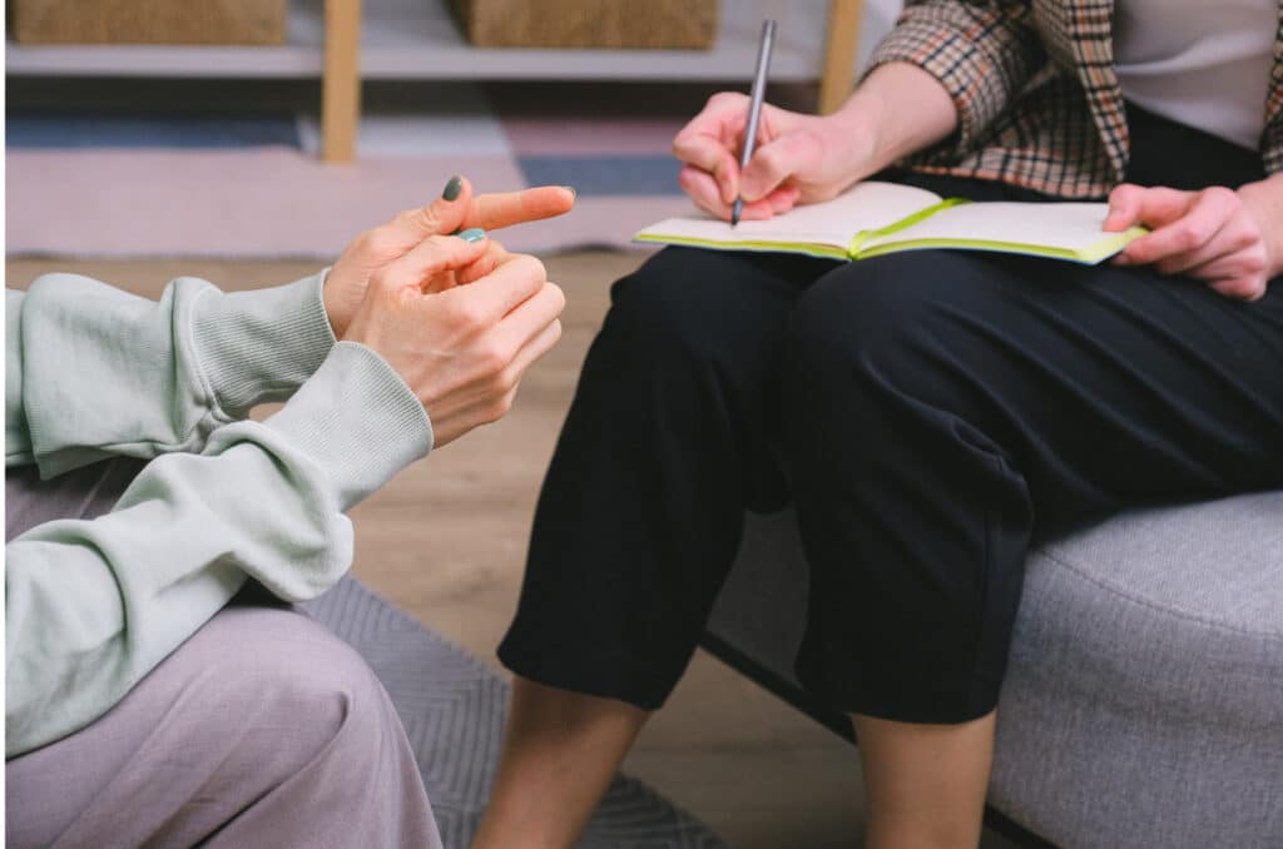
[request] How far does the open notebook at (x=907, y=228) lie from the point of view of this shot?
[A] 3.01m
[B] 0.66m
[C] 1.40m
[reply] C
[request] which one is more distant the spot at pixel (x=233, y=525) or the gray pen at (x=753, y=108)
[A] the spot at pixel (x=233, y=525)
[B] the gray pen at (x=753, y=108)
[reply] B
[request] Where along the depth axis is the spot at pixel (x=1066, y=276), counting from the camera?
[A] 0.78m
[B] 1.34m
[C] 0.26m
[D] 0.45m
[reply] B
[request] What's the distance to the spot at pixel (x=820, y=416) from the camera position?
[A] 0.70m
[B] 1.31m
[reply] B
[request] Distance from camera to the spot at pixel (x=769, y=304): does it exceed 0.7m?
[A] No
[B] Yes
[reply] B
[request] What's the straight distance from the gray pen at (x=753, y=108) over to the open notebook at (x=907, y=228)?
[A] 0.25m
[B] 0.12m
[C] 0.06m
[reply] B
